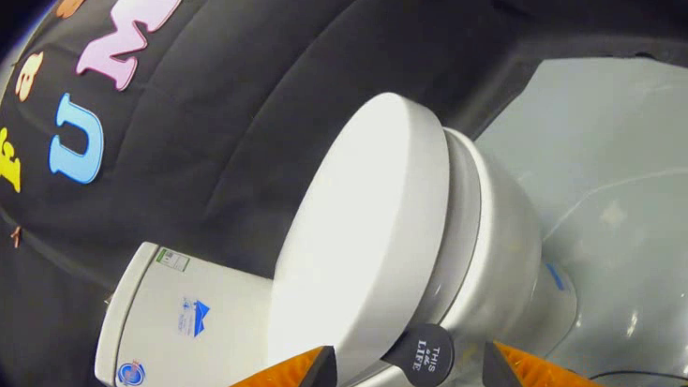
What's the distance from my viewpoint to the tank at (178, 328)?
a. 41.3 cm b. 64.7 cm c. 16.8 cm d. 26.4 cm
a. 41.3 cm
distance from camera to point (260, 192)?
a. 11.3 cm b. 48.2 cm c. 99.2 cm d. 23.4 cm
c. 99.2 cm
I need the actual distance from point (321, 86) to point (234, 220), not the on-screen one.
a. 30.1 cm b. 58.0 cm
b. 58.0 cm
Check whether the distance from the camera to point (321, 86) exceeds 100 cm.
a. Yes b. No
b. No
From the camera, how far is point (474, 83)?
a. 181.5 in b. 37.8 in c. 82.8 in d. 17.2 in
b. 37.8 in
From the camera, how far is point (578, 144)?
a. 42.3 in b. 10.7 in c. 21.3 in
c. 21.3 in
